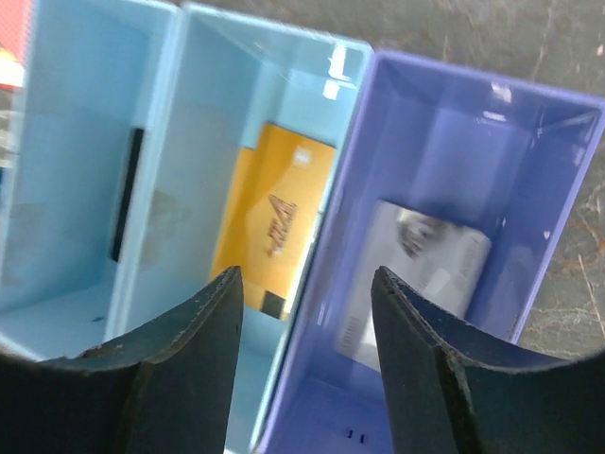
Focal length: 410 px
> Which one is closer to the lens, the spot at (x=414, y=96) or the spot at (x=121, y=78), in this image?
spot at (x=414, y=96)
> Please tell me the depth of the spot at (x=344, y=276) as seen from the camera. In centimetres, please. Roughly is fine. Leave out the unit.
21
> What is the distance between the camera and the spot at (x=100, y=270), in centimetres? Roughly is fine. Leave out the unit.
26
